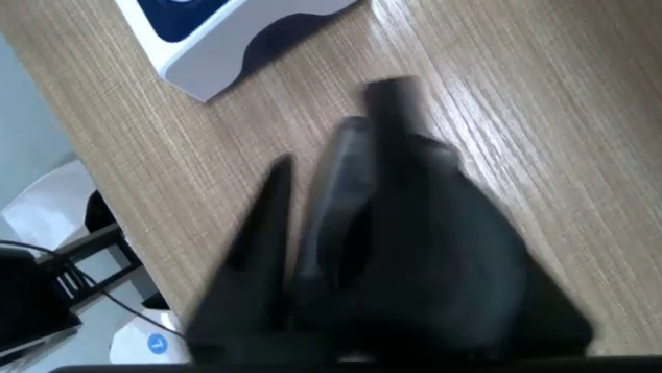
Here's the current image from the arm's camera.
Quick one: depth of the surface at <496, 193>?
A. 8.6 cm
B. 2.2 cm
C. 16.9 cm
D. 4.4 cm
C
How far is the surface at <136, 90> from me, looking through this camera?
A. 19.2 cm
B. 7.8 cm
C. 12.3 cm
A
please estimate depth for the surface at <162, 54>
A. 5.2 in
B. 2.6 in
A
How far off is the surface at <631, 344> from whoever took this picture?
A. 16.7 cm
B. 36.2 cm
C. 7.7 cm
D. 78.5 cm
A
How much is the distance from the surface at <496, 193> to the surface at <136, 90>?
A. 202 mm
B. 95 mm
A
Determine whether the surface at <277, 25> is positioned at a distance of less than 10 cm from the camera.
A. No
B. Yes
A
